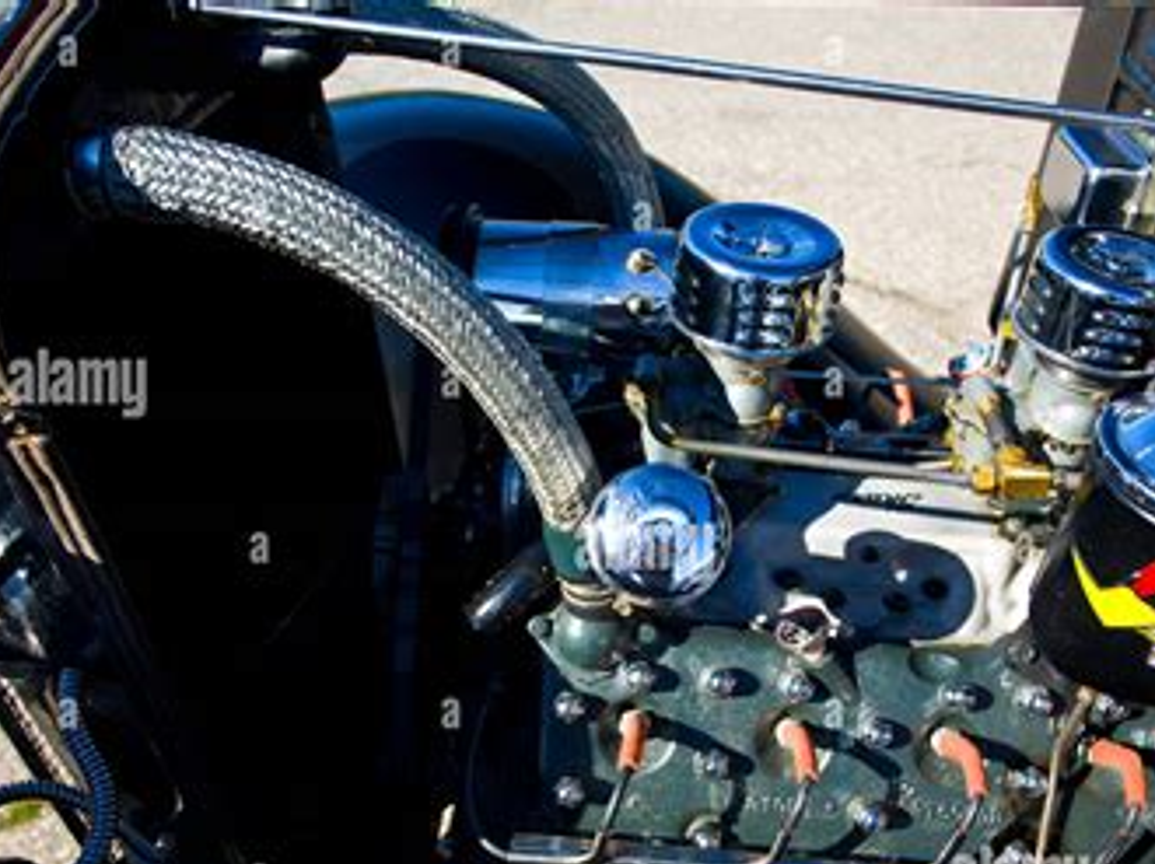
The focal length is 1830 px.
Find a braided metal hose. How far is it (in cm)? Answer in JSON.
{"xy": [355, 267], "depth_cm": 116.3}
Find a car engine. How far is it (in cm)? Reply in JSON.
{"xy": [876, 589], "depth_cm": 140.2}
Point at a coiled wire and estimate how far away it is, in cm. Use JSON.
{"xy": [12, 795], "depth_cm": 119.3}
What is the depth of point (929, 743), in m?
1.38
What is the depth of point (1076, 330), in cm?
131.0
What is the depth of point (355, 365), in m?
1.59
